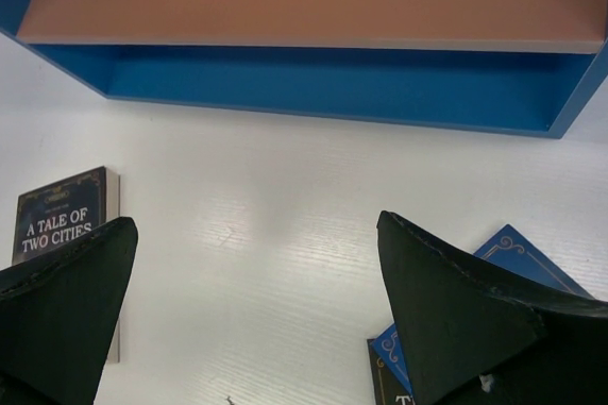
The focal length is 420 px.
forward distance from the gripper tips along the tool axis to the book @ (61, 211) - 19.9 cm
required lateral move for the book @ (61, 211) - left
